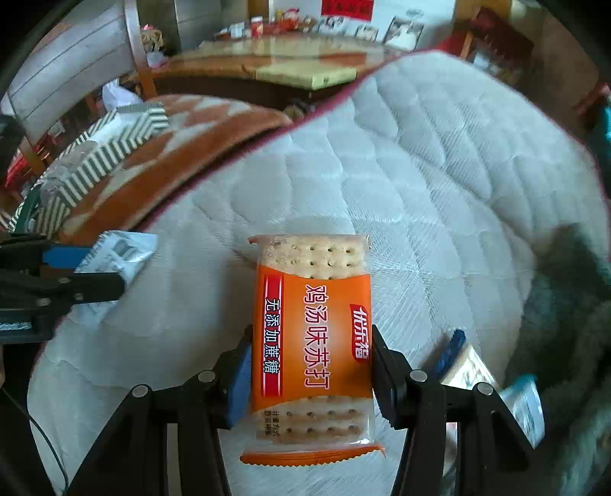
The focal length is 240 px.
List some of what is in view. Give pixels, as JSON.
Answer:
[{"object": "glossy wooden table", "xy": [275, 57]}]

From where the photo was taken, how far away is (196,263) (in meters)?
0.165

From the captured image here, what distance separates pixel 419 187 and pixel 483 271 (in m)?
0.111

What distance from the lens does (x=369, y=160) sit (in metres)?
0.232

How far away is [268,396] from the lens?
0.086 meters

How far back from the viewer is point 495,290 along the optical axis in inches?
7.02

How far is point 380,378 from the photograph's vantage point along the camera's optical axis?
3.30 inches

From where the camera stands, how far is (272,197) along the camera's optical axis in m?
0.196

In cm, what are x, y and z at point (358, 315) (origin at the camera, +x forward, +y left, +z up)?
(10.3, -2.3, -2.0)

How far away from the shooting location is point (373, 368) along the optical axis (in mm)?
93

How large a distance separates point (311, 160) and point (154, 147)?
19.6cm

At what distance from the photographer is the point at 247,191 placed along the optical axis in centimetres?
19.9

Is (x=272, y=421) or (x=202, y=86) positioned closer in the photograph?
(x=272, y=421)

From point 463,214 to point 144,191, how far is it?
33.3cm

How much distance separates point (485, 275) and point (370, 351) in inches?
6.88

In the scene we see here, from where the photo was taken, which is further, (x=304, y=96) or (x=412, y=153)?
(x=304, y=96)

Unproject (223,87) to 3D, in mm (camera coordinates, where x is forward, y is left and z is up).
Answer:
(474, 233, 507)
